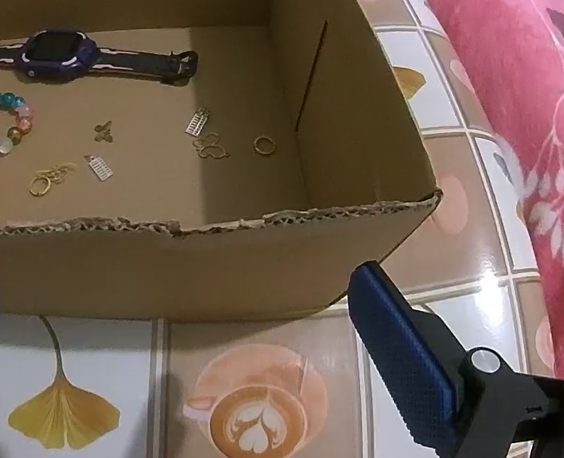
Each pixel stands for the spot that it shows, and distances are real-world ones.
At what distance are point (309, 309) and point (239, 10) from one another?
0.706ft

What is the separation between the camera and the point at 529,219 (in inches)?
11.43

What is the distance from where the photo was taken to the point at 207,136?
0.256m

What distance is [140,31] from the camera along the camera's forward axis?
0.287 m

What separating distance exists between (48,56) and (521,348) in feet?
1.146

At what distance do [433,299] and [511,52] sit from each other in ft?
0.767

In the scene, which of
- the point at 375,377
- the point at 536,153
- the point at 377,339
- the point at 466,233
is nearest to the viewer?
the point at 377,339

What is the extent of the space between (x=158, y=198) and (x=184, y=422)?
120mm

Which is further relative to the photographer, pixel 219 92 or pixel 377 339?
pixel 219 92

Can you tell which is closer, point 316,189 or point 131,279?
point 131,279

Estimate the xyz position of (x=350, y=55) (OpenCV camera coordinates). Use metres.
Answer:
(0.032, -0.072, 0.176)

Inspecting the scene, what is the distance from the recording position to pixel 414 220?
0.433ft

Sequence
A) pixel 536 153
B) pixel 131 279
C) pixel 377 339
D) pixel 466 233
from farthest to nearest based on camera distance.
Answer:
pixel 536 153, pixel 466 233, pixel 131 279, pixel 377 339

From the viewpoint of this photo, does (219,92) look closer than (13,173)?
No

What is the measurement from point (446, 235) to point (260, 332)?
118 millimetres

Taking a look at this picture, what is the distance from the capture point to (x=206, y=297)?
173 mm

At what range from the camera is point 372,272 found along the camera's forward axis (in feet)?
0.346

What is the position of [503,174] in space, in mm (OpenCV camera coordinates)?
(153, -29, 270)

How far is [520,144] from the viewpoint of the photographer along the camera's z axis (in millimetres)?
305

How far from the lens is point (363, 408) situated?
0.677 feet

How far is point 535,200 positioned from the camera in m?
0.290

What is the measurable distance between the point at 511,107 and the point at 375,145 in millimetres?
223

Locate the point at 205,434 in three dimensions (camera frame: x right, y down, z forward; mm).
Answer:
(-30, 98, 188)
